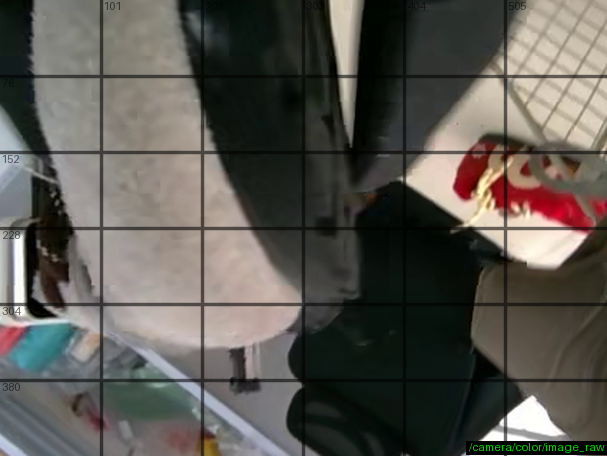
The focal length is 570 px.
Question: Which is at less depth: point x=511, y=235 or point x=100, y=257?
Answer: Point x=100, y=257.

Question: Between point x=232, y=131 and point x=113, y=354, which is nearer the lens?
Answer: Point x=232, y=131.

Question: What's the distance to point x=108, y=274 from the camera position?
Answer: ~6.6 centimeters.

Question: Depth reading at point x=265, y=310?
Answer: ~7.1 centimeters.

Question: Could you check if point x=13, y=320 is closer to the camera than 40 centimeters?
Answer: Yes.

